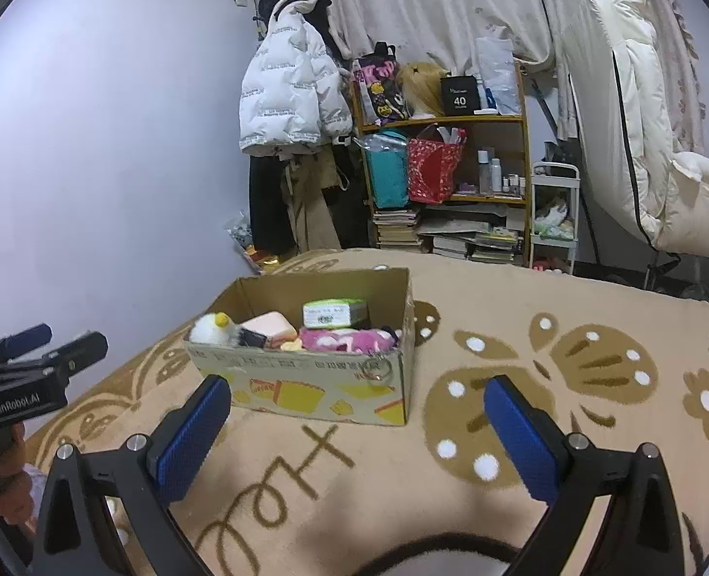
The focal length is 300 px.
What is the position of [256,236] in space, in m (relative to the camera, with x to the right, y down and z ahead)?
(-0.440, -0.230, 1.290)

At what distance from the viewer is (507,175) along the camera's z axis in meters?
1.112

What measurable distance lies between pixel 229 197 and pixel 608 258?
1843mm

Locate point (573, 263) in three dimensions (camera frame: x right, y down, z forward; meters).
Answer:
(0.833, -0.097, 0.927)

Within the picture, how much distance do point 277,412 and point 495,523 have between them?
25.9cm

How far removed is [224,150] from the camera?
4.076 feet

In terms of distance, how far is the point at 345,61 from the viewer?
112.6 centimetres

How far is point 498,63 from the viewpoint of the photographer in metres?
0.777

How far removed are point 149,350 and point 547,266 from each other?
138.3cm

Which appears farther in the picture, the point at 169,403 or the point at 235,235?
the point at 235,235

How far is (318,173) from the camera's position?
1.257m

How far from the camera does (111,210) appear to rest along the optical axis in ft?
2.900

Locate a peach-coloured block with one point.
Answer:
(271, 328)

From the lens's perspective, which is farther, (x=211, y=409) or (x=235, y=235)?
(x=235, y=235)

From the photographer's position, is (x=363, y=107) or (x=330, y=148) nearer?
(x=363, y=107)

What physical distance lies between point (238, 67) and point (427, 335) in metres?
1.599

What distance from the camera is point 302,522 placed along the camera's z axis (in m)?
0.204

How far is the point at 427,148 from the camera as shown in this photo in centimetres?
99.8
